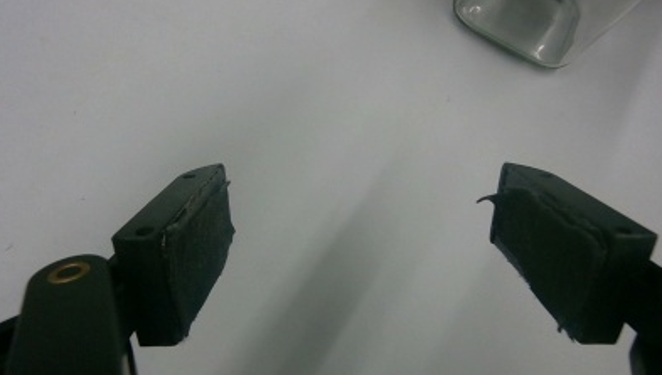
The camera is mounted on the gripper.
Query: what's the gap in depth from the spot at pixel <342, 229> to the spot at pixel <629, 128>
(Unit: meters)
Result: Around 0.034 meters.
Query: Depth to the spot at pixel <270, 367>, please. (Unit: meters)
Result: Around 0.136 meters.
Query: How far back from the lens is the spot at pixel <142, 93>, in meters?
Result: Around 0.167 meters.
